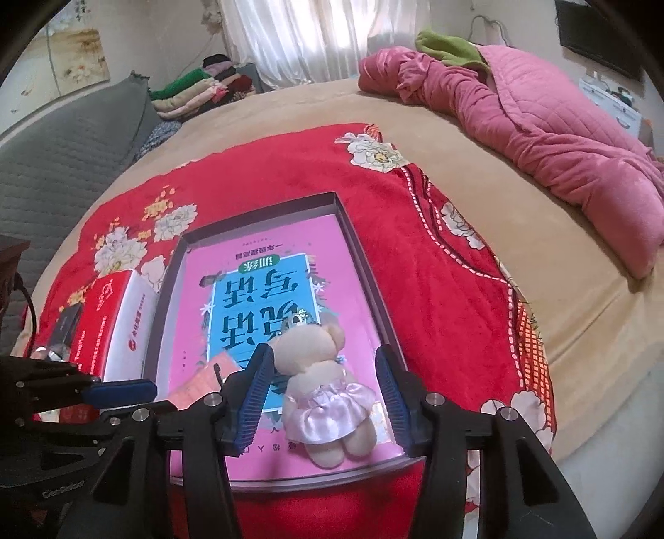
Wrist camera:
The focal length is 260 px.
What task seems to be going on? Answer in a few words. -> Picking up a teddy bear
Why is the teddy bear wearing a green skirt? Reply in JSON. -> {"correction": "The teddy bear's skirt is not green; it is pale lilac."}
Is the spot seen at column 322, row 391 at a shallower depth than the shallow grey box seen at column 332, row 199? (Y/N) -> Y
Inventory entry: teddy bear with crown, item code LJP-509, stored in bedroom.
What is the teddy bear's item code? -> The teddy bear's item code is LJP-509.
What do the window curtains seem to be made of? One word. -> Fabric
